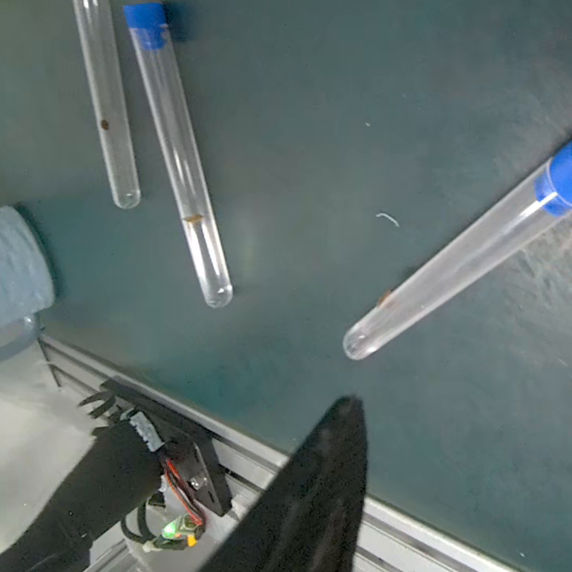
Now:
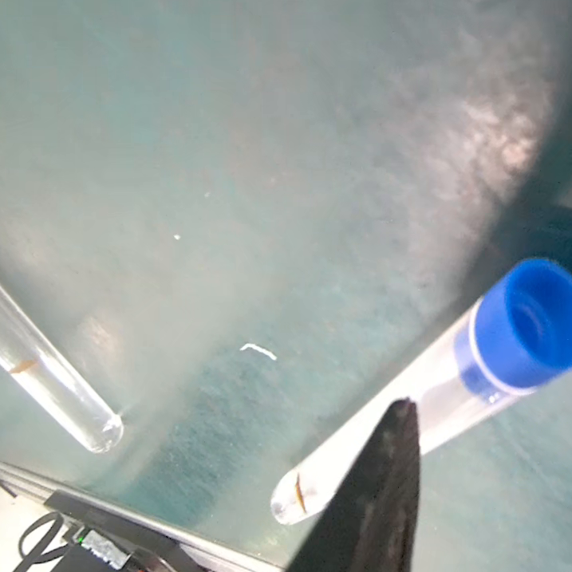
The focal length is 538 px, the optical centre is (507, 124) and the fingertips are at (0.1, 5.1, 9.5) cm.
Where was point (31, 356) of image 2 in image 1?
[199, 213]
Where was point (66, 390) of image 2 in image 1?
[208, 251]
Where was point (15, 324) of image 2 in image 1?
[196, 188]
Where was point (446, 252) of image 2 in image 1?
[546, 145]
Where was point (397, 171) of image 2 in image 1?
[533, 91]
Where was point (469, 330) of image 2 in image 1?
[546, 175]
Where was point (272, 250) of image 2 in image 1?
[429, 140]
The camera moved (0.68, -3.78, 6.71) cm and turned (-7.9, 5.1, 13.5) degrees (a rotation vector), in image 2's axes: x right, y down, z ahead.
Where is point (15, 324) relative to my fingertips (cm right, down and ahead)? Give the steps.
Same point in image 1: (196, 188)
Lens distortion: small
Corrected for the turn = (196, 188) rotated by (7.9, -5.1, -13.5) degrees = (151, 195)
Parallax in x = 151 − 15 = 136 px
Pixels from centre = 151 − 507 = -356 px
Depth = (focal length × move right − pixels from centre × move ahead) / parallax = (538 × 0.68 − (-356) × 6.71) / 136 = (365.84 − (-2388.76)) / 136 = 2754.6 / 136 = 20.3 cm
Right of the camera ≈ -18.7 cm
Down from the camera ≈ 7.1 cm
From the fingertips = (right, down, depth) − fingertips = (-18.7, 7.1, 20.3) − (0.1, 5.1, 9.5) = (-18.8, 2.0, 10.8) cm
If I closed now, would that point be between the fingertips? no
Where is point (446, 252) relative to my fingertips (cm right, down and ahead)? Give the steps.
Same point in image 1: (546, 145)
Lens distortion: small
Corrected for the turn = (546, 145) rotated by (7.9, -5.1, -13.5) degrees = (494, 67)
Parallax in y = 67 − 252 = -185 px
Pixels from centre = 67 − 124 = -57 px
Depth = (focal length × move down − pixels from centre × move ahead) / parallax = (538 × (-3.78) − (-57) × 6.71) / (-185) = (-2033.64 − (-382.47)) / (-185) = -1651.17 / (-185) = 8.9 cm
Right of the camera = (x − centre x) × depth / focal length = (446 − 507) × 8.9 / 538 = -1.0 cm
Down from the camera = (y − centre y) × depth / focal length = (252 − 124) × 8.9 / 538 = 2.1 cm
From the fingertips = (right, down, depth) − fingertips = (-1.0, 2.1, 8.9) − (0.1, 5.1, 9.5) = (-1.1, -3.0, -0.6) cm
If I closed now, would that point be between the fingertips? no
